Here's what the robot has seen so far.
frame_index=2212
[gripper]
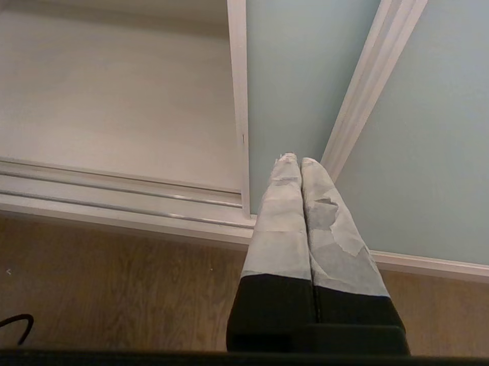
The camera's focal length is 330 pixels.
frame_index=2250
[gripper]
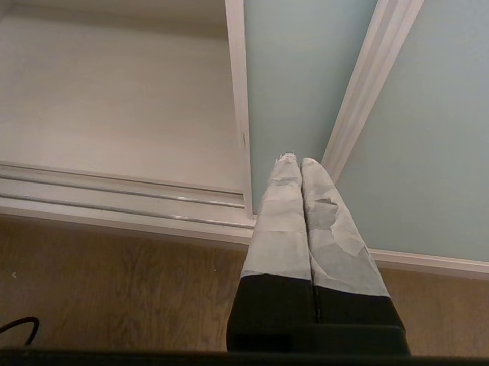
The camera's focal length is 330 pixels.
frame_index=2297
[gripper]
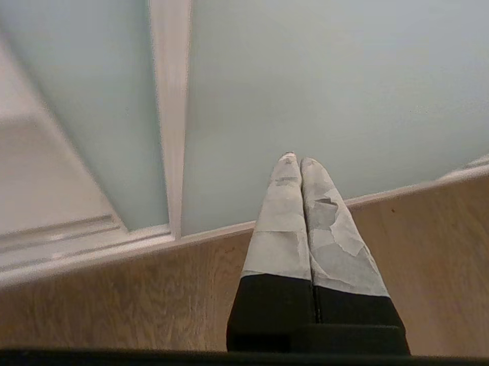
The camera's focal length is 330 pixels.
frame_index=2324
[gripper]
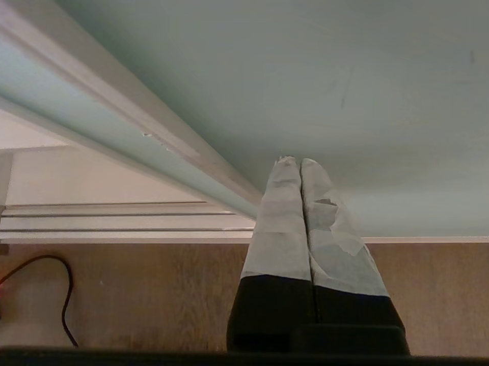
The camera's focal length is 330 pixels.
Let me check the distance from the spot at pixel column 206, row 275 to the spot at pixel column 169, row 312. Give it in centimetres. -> 14.4
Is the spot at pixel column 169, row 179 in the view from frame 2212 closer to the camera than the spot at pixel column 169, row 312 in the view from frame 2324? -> Yes.
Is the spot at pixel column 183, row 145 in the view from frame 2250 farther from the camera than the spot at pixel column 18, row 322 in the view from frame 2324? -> No.
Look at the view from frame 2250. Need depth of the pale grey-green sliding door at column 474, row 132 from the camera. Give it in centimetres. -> 30.1
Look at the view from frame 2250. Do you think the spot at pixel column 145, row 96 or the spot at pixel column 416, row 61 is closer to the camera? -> spot at pixel column 416, row 61
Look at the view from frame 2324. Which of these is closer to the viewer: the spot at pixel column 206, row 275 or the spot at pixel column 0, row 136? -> spot at pixel column 0, row 136
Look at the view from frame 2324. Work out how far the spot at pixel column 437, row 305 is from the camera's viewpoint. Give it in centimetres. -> 75.5
